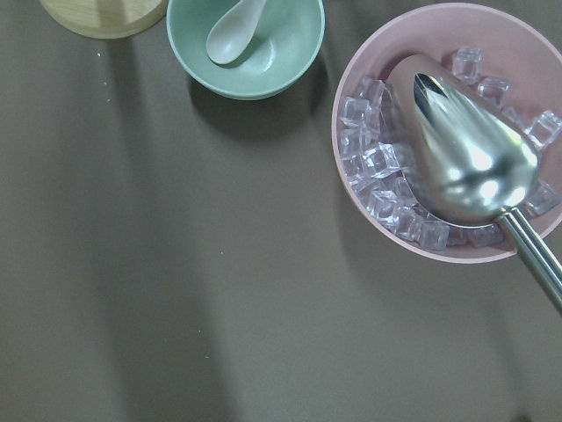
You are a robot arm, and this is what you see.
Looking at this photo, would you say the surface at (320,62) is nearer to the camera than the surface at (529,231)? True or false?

false

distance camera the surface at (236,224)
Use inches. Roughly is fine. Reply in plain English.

The depth of the surface at (236,224) is 15 inches.

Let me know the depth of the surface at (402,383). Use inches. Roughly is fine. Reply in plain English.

The estimated depth of the surface at (402,383) from the camera is 15 inches.

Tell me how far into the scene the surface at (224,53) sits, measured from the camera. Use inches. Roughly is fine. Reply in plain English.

The range from the camera to the surface at (224,53) is 15 inches.

